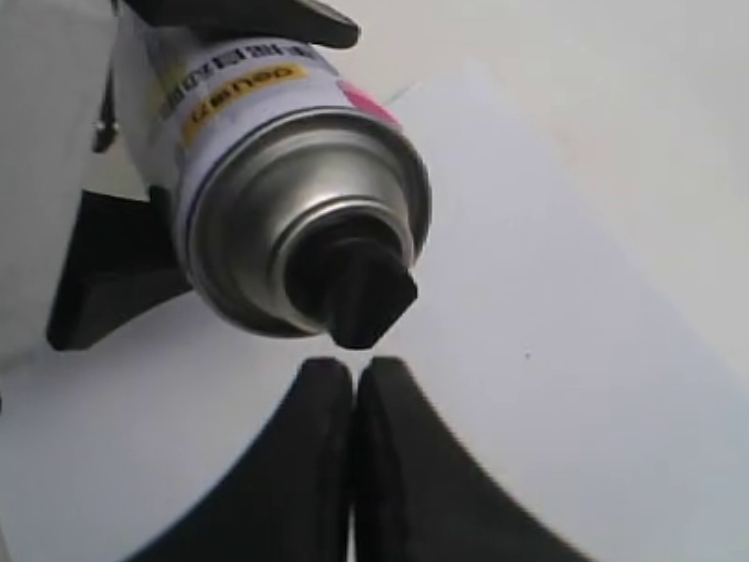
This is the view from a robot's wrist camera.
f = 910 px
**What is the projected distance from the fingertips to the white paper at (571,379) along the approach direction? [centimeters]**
About 15.9cm along the axis.

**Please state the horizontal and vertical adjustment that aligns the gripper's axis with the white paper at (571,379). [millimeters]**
To line the gripper up with the white paper at (571,379) in its own frame, it should move 75mm to the right and 79mm down.

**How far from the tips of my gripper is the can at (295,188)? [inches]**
2.4in, roughly.

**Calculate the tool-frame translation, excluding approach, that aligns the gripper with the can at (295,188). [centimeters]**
To line the gripper up with the can at (295,188) in its own frame, it should move 0.9cm to the left and 2.1cm up.

